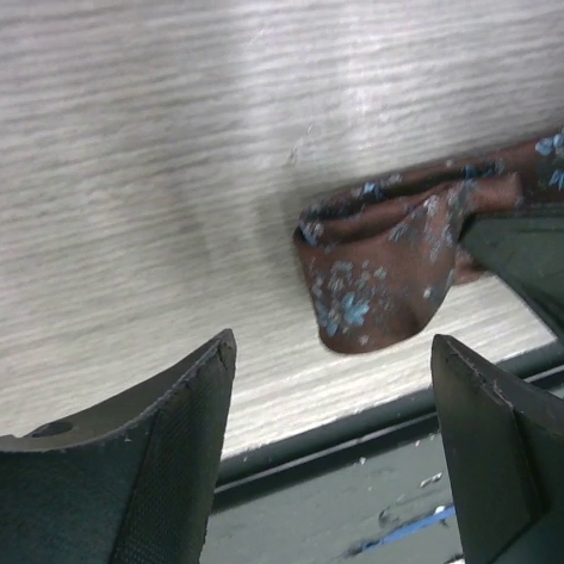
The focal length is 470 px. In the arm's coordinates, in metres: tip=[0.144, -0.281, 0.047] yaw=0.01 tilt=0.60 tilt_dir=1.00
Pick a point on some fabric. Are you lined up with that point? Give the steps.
Fabric: pixel (383, 259)
Spot straight below the gripper: (326, 331)
Error right in the picture ≈ 0.018 m
Error up in the picture ≈ 0.024 m
Picture right, in the arm's axes = (cos(yaw), sin(yaw)) = (cos(0.01), sin(0.01)) = (1.000, 0.010)
Picture up, in the arm's axes = (-sin(yaw), cos(yaw)) = (-0.010, 1.000)
Move = error right * picture right + error up * picture up = 0.018 * (1.000, 0.010) + 0.024 * (-0.010, 1.000) = (0.018, 0.024) m
Goal = tip + move = (0.144, -0.281) + (0.018, 0.024) = (0.162, -0.257) m
Length of the move = sqrt(0.018^2 + 0.024^2) = 0.030 m
Lined up (within 0.02 m)? 0.030 >= 0.02, so no
